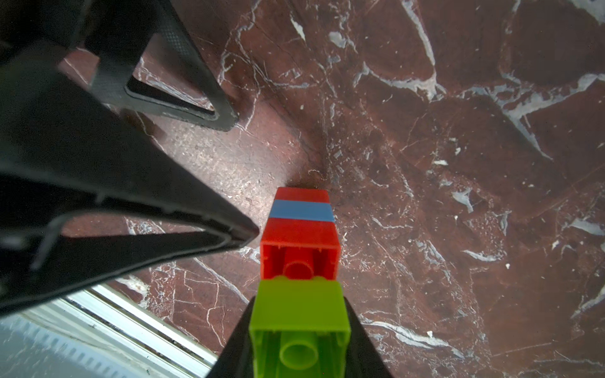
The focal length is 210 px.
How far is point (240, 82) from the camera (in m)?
0.157
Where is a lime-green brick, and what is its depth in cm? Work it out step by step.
Position in the image: (299, 322)
Edges: (249, 327), (349, 327)
Size in pixels = 349 - 249 = 100 px
Physical size ≈ 3.2 cm
Distance from the camera = focal length × physical size / size in pixels = 210 × 3.2 / 100 = 6.7 cm
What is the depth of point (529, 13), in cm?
13.8
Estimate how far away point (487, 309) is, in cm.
21.8
